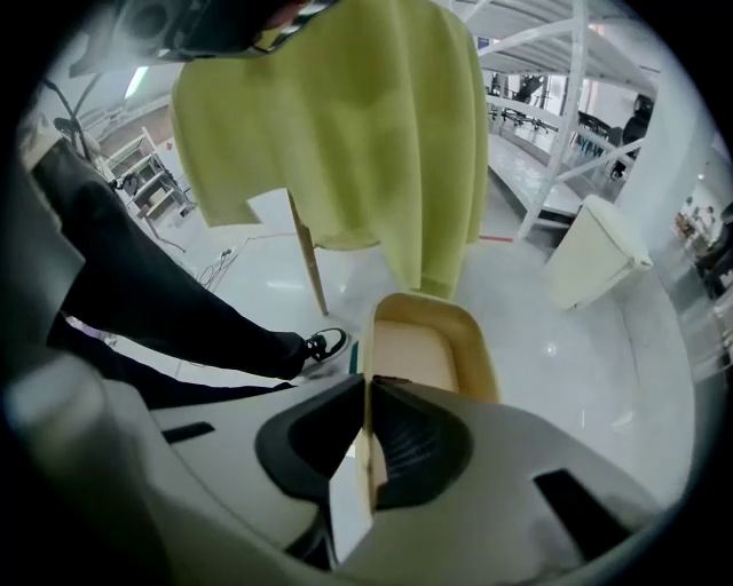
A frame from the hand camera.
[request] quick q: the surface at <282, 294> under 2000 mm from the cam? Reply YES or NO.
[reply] YES
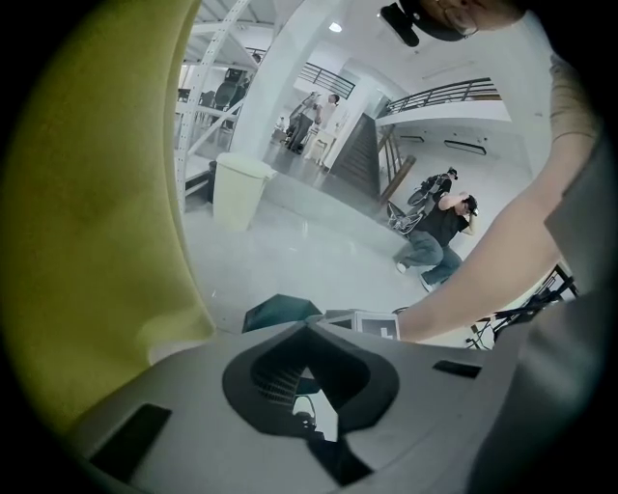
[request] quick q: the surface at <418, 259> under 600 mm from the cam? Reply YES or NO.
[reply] NO
